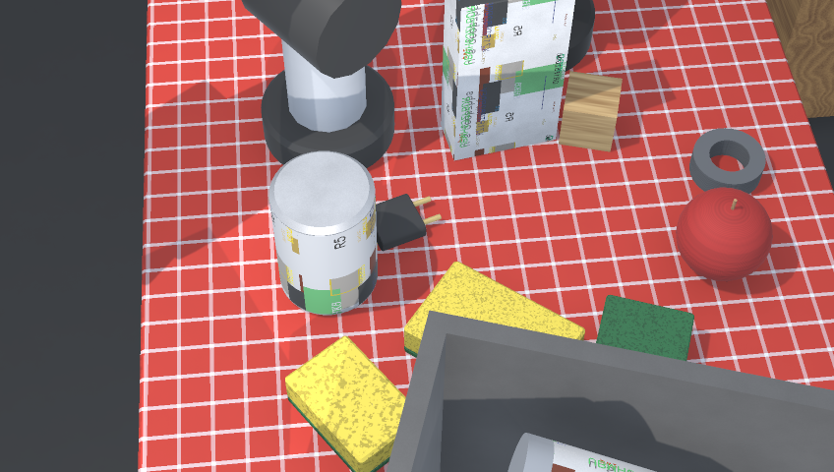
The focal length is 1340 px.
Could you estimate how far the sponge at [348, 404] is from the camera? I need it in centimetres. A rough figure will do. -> roughly 92 cm
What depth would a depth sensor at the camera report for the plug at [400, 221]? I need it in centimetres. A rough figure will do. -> roughly 103 cm
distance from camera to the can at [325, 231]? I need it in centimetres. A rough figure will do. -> roughly 91 cm
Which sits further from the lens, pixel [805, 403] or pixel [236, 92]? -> pixel [236, 92]
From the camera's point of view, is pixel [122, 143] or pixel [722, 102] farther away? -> pixel [122, 143]
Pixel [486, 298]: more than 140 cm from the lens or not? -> no
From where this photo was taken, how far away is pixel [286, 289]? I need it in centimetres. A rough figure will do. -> roughly 99 cm
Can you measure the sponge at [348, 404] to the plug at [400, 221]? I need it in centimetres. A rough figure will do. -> roughly 17 cm
